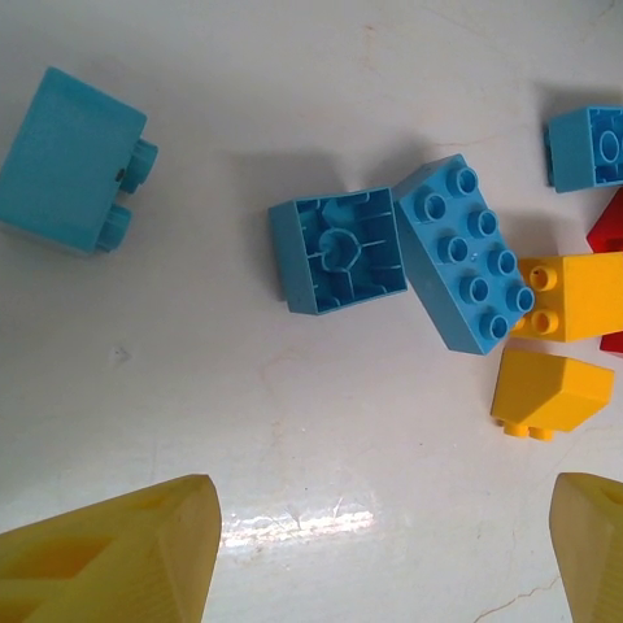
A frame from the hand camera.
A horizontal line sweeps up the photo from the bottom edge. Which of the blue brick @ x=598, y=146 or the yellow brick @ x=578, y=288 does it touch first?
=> The yellow brick.
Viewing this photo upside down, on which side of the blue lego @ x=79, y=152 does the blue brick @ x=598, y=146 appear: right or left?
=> Left.
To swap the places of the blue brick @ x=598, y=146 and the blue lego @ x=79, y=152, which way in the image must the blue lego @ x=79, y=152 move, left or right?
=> Right.
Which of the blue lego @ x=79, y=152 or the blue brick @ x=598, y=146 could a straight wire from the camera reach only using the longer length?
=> The blue brick.
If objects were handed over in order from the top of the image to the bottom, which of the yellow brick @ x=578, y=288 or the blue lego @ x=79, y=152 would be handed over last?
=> The yellow brick.
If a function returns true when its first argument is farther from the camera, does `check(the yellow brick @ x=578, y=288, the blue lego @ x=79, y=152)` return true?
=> Yes.
